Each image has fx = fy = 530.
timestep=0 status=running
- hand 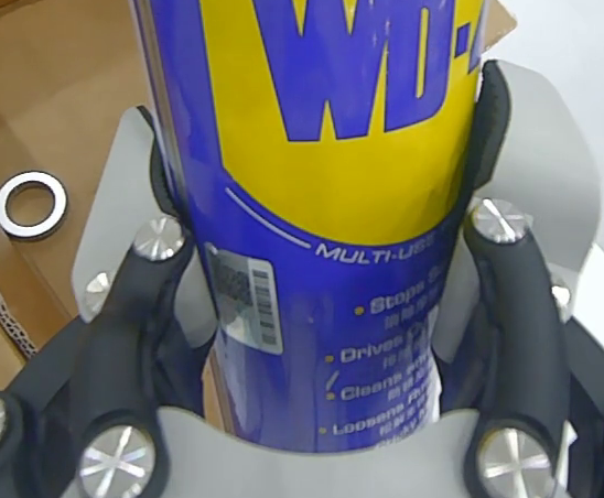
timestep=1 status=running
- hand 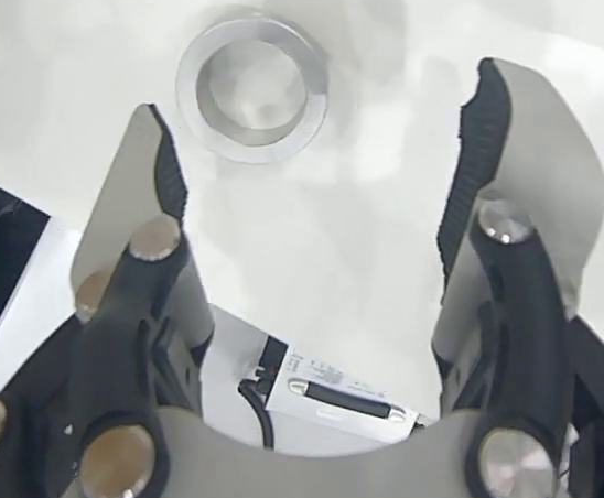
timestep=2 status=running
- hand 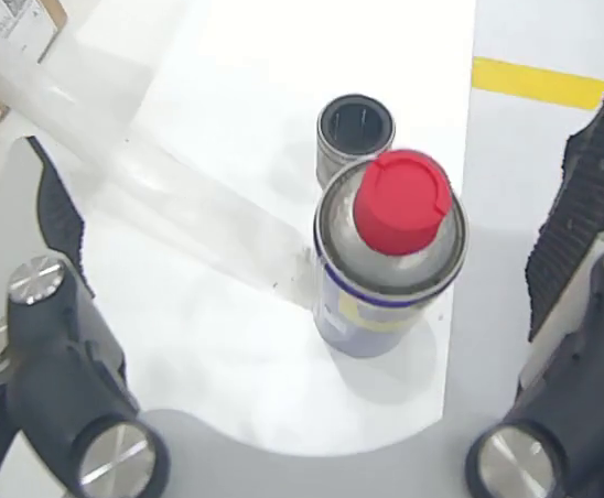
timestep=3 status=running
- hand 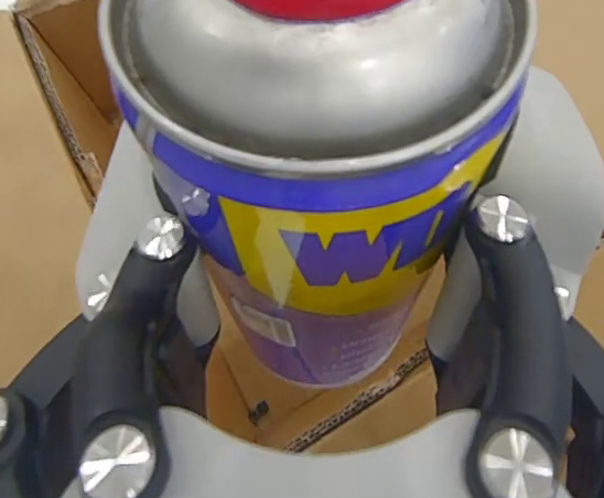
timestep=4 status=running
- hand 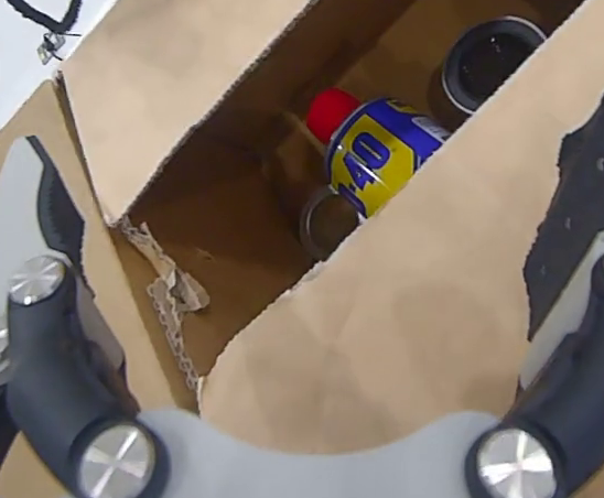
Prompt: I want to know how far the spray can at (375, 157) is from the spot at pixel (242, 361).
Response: 12.7 cm

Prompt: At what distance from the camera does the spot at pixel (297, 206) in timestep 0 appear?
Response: 8.8 cm

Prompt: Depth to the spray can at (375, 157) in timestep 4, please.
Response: 26.2 cm

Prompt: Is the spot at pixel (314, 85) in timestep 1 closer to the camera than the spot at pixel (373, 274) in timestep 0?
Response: No

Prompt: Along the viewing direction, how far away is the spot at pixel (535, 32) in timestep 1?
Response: 15.7 cm

